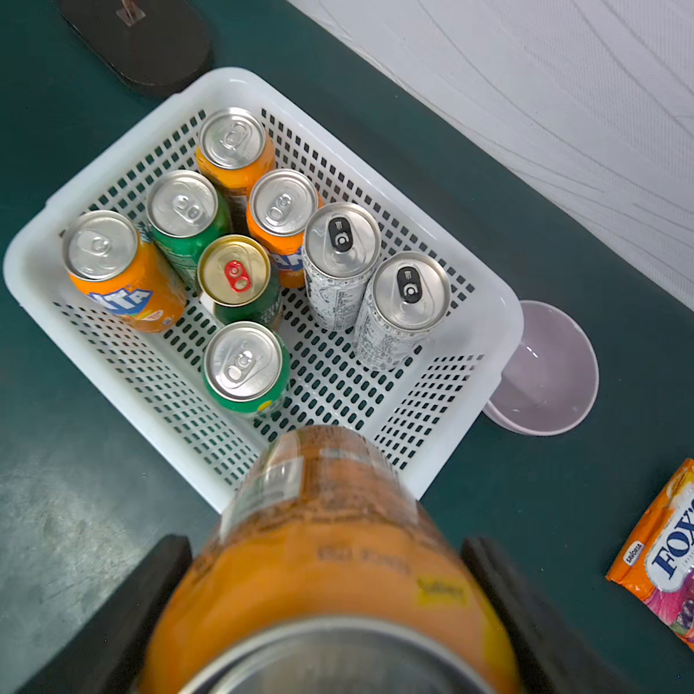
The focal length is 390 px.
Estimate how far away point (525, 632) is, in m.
0.061
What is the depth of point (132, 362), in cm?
33.0
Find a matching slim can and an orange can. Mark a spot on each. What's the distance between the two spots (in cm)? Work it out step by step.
Matching slim can: at (342, 249), depth ≈ 26.9 cm
Orange can: at (118, 270), depth ≈ 28.5 cm
Offset in the image plane ≈ 16.4 cm
Depth offset = 28.5 − 26.9 = 1.6 cm
Distance = √(offset in the image plane² + depth offset²) = √(16.4² + 1.6²) = 16.5 cm
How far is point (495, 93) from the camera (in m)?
0.433
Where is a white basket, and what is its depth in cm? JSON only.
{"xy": [412, 408], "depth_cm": 36.0}
